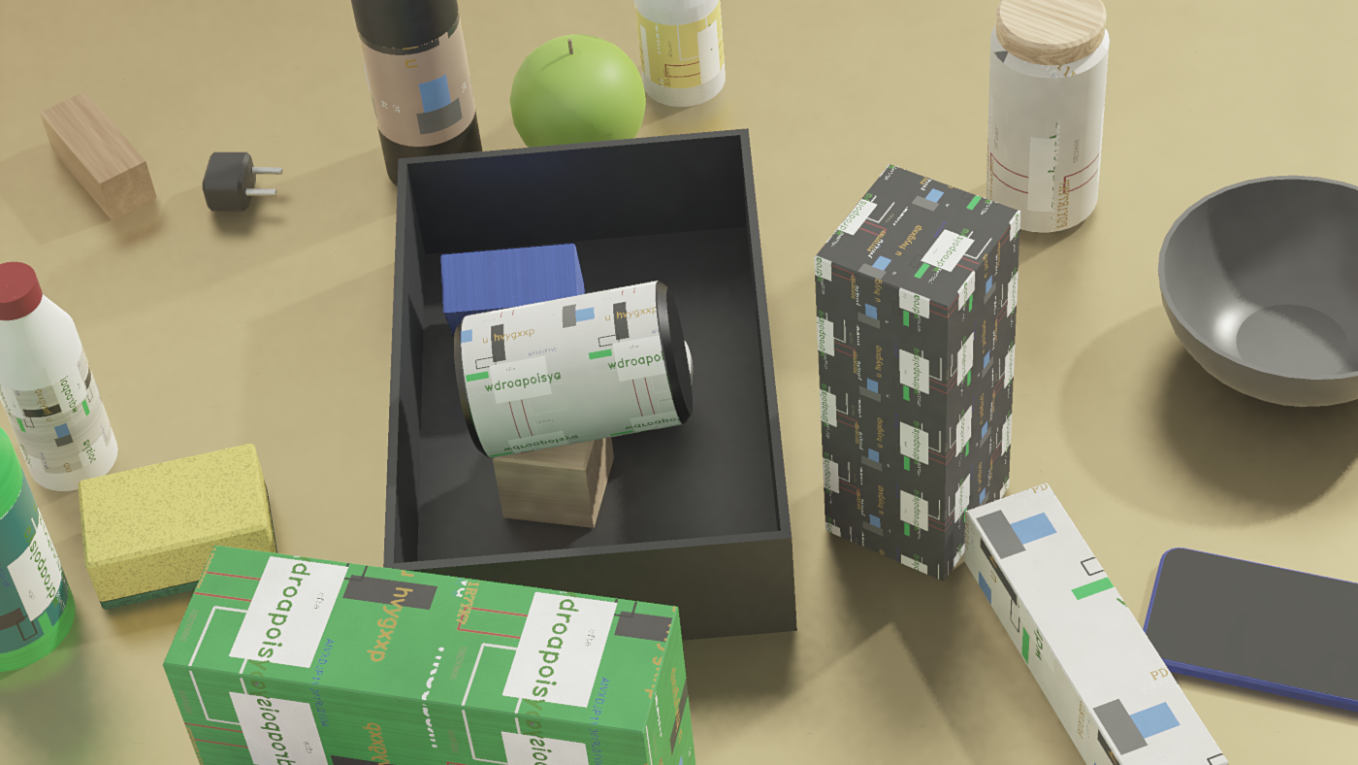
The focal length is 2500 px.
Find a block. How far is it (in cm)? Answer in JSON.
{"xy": [98, 155], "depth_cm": 150.9}
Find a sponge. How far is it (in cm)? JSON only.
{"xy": [171, 522], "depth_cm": 129.7}
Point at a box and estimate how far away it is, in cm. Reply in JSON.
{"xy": [916, 366], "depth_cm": 117.6}
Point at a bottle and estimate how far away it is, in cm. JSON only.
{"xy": [49, 386], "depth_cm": 131.0}
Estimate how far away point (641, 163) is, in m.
1.43
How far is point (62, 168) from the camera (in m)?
1.55
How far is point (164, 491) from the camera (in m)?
1.31
